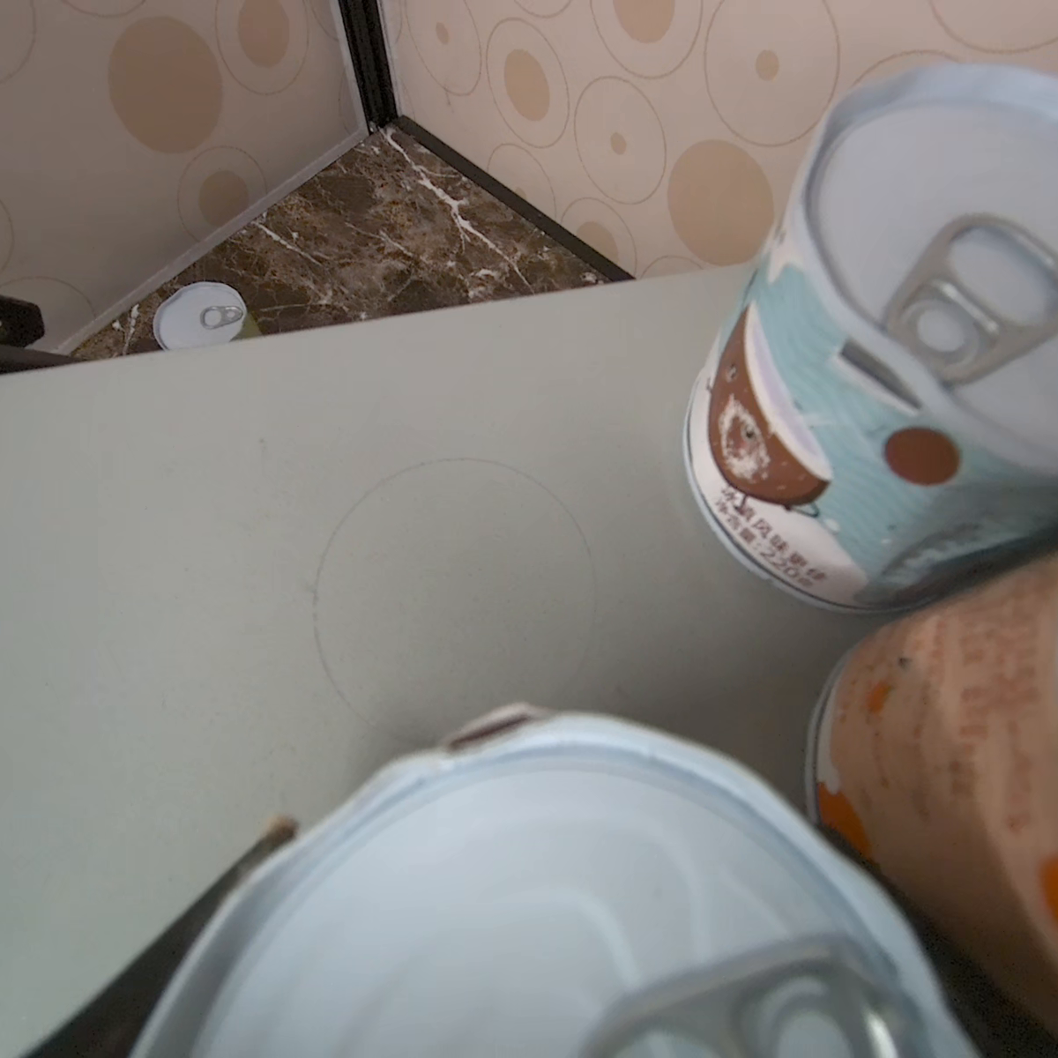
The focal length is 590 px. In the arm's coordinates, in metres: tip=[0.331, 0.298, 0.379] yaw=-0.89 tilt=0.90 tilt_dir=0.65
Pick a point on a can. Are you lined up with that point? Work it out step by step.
Can: pixel (1017, 332)
Spot straight below the gripper: (539, 854)
Offset right in the image ~ 0.065 m
Offset up in the image ~ 0.063 m
Image right, in the arm's axes = (cos(yaw), sin(yaw)) = (cos(-0.89), sin(-0.89)) = (0.629, -0.777)
Image up, in the arm's axes = (-sin(yaw), cos(yaw)) = (0.777, 0.629)
Move = offset right * image right + offset up * image up = 0.065 * (0.629, -0.777) + 0.063 * (0.777, 0.629) = (0.090, -0.011) m
New position = tip + move = (0.331, 0.298) + (0.090, -0.011) = (0.421, 0.287) m
Length of the move = sqrt(0.090**2 + (-0.011)**2) = 0.091 m
Lined up (within 0.02 m)? 0.091 >= 0.02, so no
